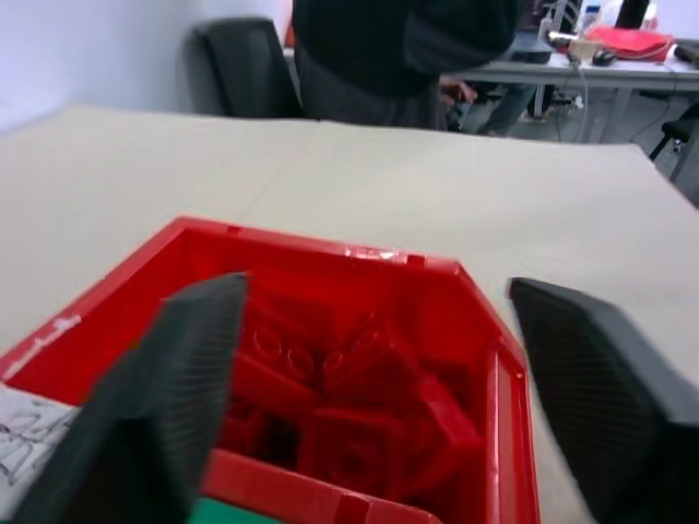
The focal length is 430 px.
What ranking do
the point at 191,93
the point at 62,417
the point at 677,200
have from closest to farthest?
the point at 62,417, the point at 677,200, the point at 191,93

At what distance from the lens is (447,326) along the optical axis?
193 mm

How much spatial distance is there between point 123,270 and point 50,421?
0.272 feet

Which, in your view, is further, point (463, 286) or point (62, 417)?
point (463, 286)

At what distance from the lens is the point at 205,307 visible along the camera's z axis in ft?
0.259

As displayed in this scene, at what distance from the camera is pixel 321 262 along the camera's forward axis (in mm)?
204

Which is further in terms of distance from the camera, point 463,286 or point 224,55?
point 224,55

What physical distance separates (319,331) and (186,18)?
889 millimetres

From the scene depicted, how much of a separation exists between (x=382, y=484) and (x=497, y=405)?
0.053 meters

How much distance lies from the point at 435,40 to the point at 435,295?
758 mm

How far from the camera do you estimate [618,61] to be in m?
1.122

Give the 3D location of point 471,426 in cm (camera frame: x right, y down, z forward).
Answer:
(4.6, 6.2, 16.2)

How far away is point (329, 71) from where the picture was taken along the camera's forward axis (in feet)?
2.790

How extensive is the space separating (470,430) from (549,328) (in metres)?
0.088

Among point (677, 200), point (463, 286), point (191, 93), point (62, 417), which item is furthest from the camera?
point (191, 93)

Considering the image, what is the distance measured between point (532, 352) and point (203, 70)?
0.982 meters

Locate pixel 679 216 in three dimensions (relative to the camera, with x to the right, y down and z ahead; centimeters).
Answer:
(30.7, -4.4, 39.4)

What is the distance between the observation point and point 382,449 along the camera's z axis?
167 mm

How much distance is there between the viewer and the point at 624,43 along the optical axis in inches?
45.94

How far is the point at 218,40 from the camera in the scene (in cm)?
91.0

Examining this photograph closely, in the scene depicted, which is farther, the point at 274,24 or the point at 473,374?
the point at 274,24

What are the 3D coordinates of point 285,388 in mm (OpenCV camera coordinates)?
(-26, 50, 173)

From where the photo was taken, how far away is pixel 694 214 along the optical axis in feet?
1.296
